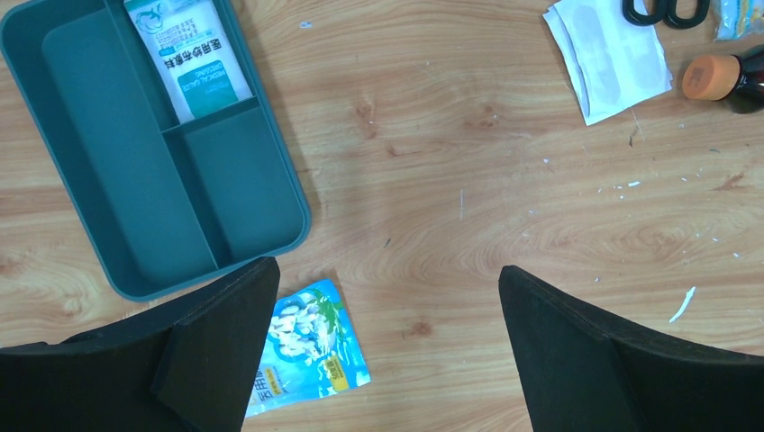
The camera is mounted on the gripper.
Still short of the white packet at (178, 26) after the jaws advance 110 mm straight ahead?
yes
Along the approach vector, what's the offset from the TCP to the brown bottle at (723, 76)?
153 mm
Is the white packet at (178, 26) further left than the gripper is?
yes
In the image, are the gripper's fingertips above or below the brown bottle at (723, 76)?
below
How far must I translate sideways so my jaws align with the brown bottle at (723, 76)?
214 mm right
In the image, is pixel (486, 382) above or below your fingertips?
below
